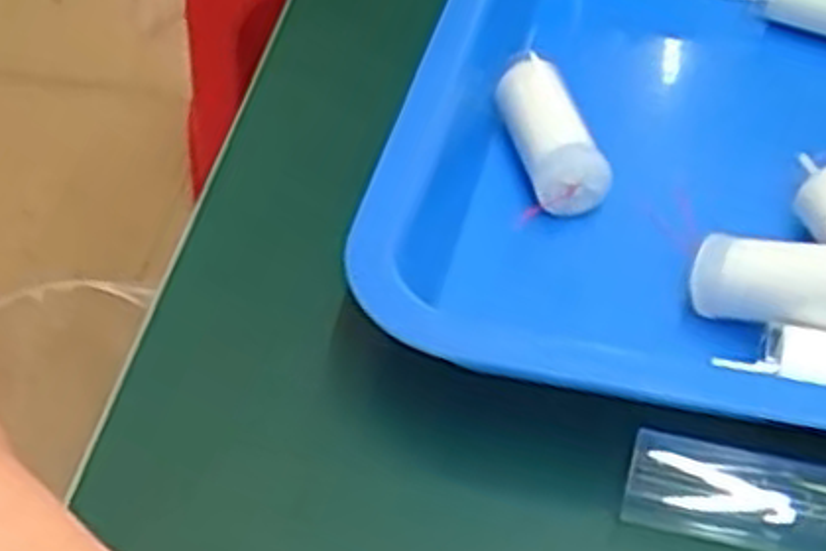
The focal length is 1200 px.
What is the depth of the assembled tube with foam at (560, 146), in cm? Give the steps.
Endpoints: (513, 61), (589, 214)
True size ≈ 4.9 cm
Size in the image = √((589 - 513)² + (214 - 61)²) = 171 px
Distance from the camera = focal length · true size / size in the image = 1200 · 4.9 / 171 = 34.4 cm
